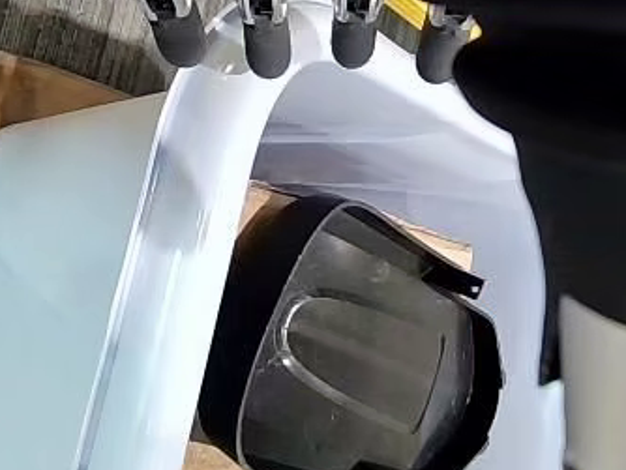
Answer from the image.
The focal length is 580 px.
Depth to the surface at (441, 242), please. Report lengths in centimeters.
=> about 43.3 cm
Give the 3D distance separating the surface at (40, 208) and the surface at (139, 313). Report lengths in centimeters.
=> about 15.6 cm
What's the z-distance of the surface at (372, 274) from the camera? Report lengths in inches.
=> about 13.5 in
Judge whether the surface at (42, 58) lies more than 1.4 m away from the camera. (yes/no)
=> no
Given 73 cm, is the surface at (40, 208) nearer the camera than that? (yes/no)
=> yes
